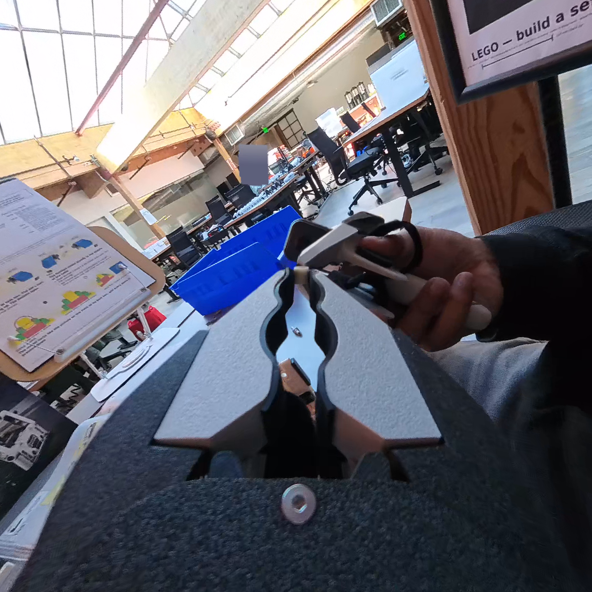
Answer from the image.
The blue bin at x=236, y=274 — depth? Report lengths in m. Format: JSON
Answer: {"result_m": 0.601}
what is distance of the stand at x=127, y=248 to the camera
Report lengths in m. Format: JSON
Answer: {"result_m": 0.714}
At what distance from the camera does point x=538, y=38 appear? Report lengths in m. Format: JSON
Answer: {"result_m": 0.377}
Find the distance between point x=61, y=373 and the camera. Report lengths in m. Format: JSON
Answer: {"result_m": 1.678}
